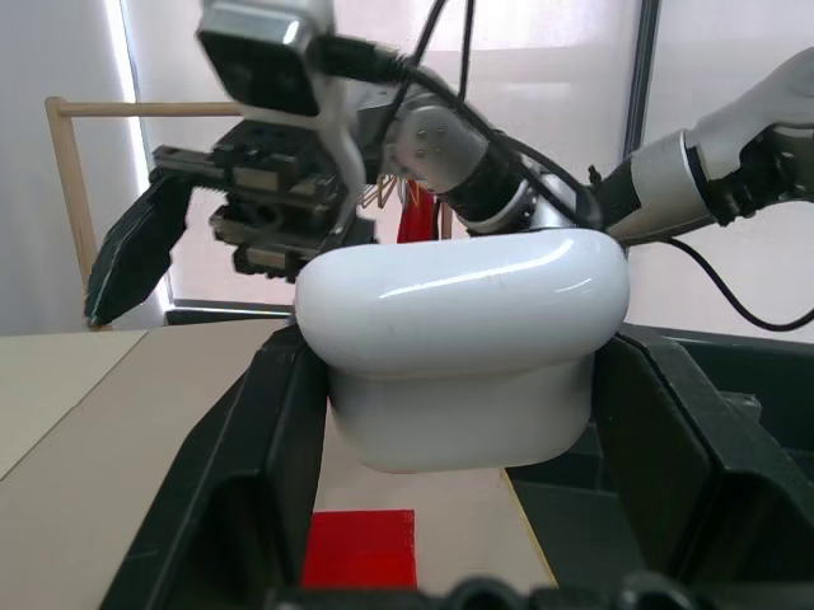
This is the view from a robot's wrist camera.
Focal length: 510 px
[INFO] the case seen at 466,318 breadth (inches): 1.8
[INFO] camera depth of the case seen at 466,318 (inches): 3.0
